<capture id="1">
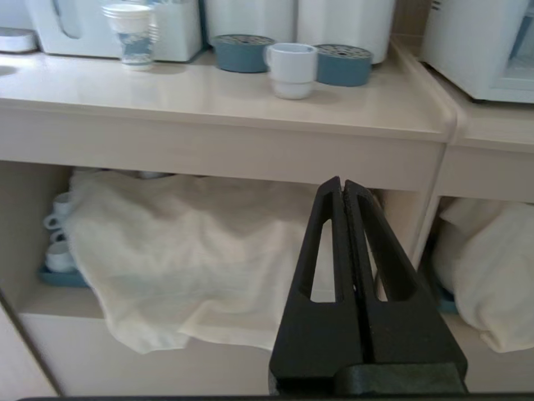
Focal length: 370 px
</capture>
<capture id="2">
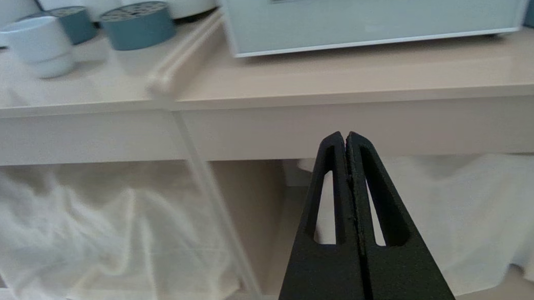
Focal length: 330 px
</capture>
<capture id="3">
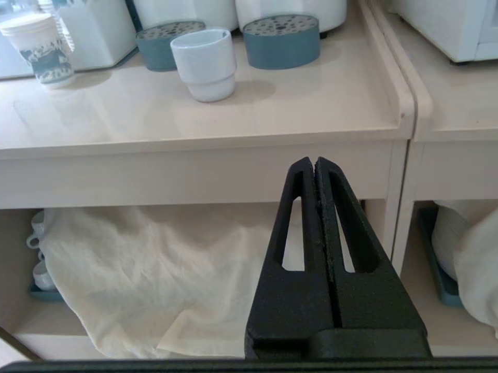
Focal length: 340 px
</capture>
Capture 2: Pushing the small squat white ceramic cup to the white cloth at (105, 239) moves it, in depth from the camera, farther
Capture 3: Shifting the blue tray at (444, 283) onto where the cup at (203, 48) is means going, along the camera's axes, 43.5 centimeters left, 36.7 centimeters up and 32.1 centimeters back.
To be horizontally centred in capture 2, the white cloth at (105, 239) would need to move right.
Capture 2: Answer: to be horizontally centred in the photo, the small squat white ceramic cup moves right.
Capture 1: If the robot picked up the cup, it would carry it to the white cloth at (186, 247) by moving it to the left in the frame.
